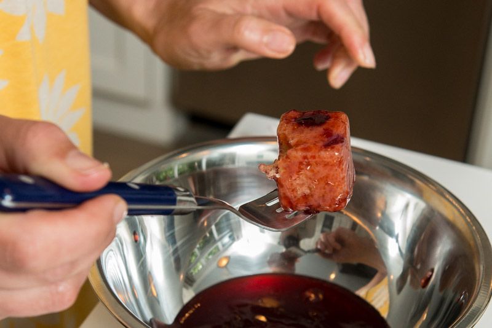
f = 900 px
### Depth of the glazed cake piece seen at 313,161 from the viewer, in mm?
around 458mm

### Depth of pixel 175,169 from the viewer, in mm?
around 521mm

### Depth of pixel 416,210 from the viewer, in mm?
around 507mm

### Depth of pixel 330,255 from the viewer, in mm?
around 517mm

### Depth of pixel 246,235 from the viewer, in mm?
around 528mm

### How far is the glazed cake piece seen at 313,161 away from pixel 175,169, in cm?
around 9.9cm

